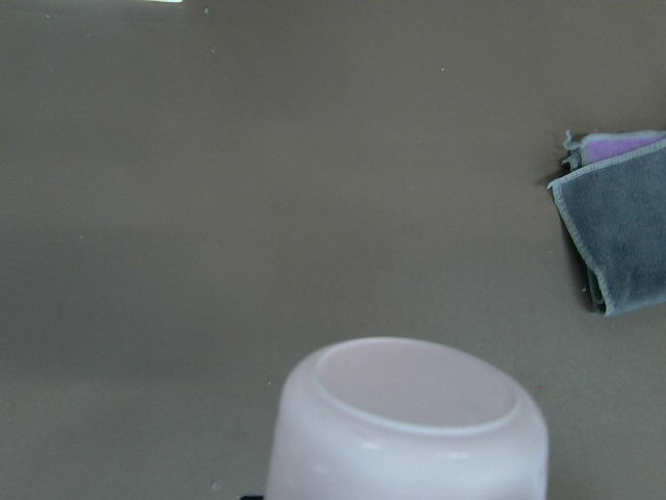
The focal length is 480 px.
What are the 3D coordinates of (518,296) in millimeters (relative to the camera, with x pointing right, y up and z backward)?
(133, -34, -346)

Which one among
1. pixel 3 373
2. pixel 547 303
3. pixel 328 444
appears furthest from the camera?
pixel 547 303

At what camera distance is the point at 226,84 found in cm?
33.9

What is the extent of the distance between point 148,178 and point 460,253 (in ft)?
0.73

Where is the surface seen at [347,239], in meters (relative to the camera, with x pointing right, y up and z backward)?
(0.009, 0.007, -0.337)

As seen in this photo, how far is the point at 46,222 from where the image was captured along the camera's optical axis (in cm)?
31.8

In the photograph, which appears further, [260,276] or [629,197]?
[629,197]

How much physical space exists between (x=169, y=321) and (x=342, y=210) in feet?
0.46

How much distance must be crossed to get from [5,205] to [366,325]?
253mm

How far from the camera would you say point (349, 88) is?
1.143 feet

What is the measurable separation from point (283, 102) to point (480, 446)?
0.927 feet

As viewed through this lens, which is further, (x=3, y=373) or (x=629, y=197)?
(x=629, y=197)

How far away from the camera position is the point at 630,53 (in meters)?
0.37

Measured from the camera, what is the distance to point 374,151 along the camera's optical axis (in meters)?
0.35

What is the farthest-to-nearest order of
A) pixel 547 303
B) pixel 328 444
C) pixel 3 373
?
pixel 547 303 → pixel 3 373 → pixel 328 444

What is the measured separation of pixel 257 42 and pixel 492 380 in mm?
275

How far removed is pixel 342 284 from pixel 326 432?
9.40 inches

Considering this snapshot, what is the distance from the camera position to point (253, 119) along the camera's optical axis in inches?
13.35

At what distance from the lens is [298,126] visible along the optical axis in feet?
1.12

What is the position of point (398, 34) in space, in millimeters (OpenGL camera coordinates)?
(47, 158, -356)

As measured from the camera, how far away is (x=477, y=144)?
0.35 metres

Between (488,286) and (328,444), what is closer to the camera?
(328,444)

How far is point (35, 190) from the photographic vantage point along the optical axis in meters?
0.32
